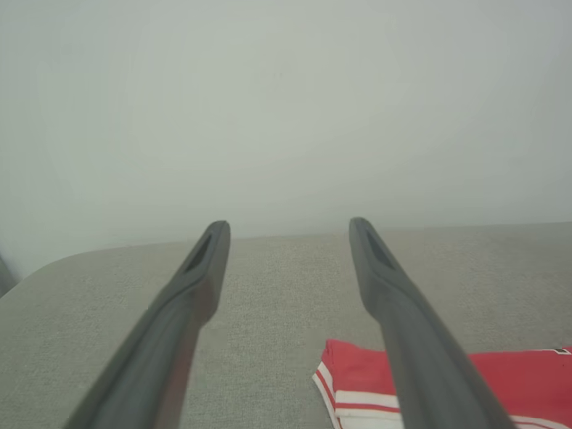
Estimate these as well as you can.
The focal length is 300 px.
Report the depth value at point (x=571, y=106). (Unit: cm) A rough figure will do. Number only.
60

depth from camera for point (x=301, y=107)
(Unit: cm) A rough figure will do. Number only.
59

Camera distance of point (x=496, y=12) (cm)? A rough figure will do. Number only.
53

the depth at point (x=262, y=161) (cm)? A rough figure will do. Number only.
63

How far is point (x=496, y=12) to point (x=110, y=128) (cm)? A rough figure will do. Number only.
78

How far is point (x=555, y=99) from me, looking through this camera (cm)? A rough figure will do. Number only.
60

